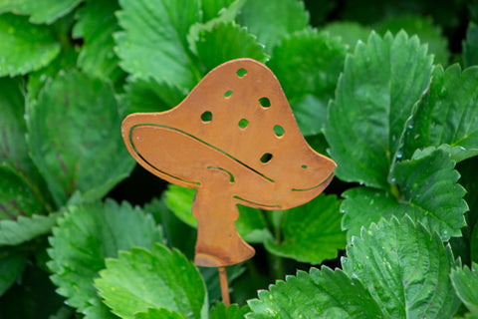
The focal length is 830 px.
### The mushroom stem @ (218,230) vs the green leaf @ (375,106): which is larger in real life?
green leaf

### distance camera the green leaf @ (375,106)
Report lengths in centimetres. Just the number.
44.2

